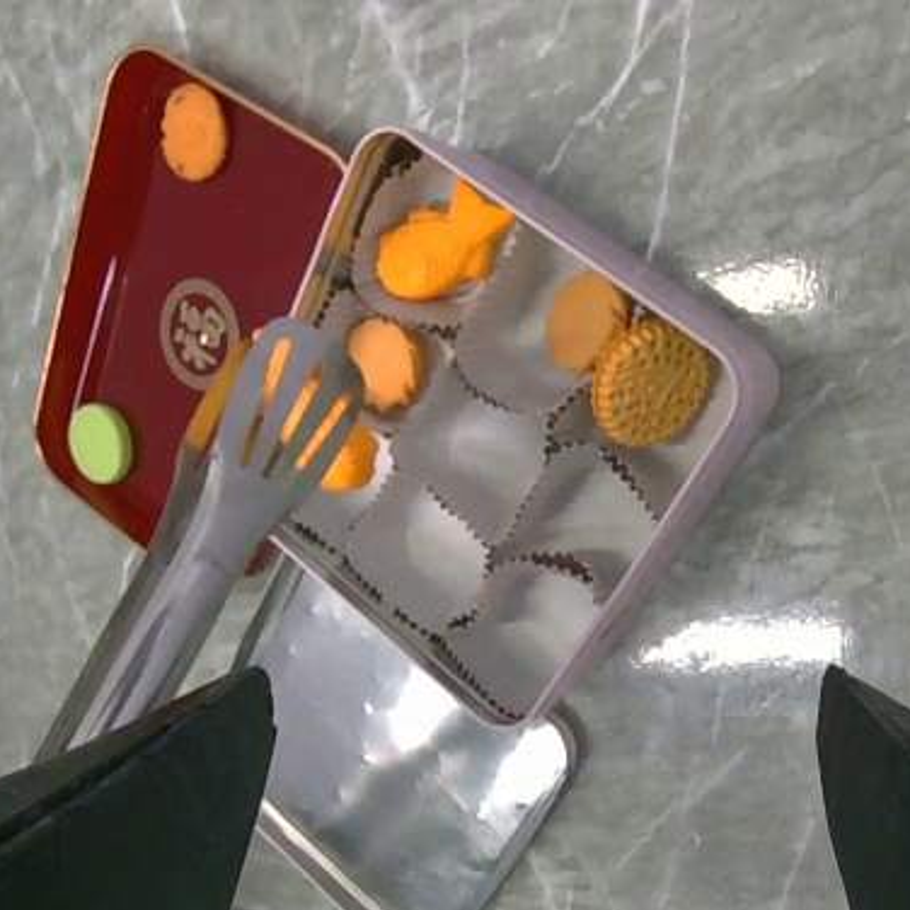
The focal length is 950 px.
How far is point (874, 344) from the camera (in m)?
0.349
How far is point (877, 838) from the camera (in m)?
0.118
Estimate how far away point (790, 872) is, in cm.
41.0
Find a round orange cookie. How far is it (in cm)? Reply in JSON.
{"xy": [654, 373], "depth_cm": 35.1}
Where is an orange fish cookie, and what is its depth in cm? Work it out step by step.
Position in the image: (427, 255)
Edges: (421, 208), (467, 279)
Size in the image = sqrt((467 - 421)^2 + (279 - 208)^2) = 85 px
Physical size ≈ 3.6 cm
Distance = focal length * physical size / size in the image = 950 * 3.6 / 85 = 40.2 cm
